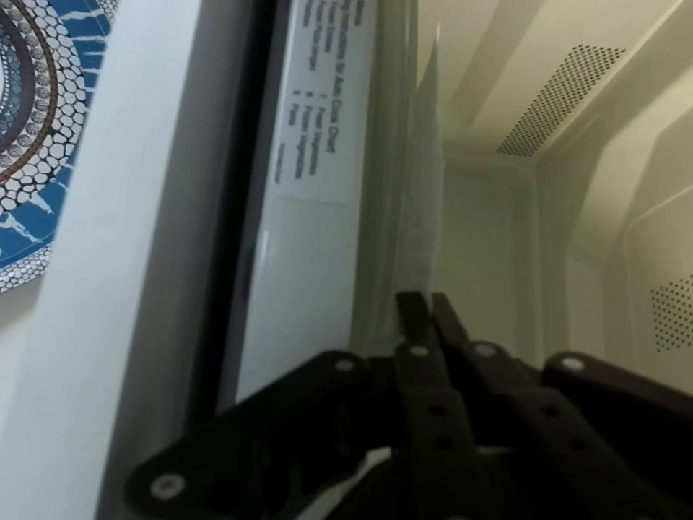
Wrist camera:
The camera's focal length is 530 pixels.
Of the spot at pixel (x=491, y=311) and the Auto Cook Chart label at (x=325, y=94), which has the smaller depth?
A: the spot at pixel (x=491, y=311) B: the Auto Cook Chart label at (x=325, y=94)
B

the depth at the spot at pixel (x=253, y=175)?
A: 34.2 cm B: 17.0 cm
B

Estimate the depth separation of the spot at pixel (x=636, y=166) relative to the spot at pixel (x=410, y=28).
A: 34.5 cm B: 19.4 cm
B

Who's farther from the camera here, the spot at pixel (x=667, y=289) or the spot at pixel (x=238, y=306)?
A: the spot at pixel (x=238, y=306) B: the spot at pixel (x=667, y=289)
B

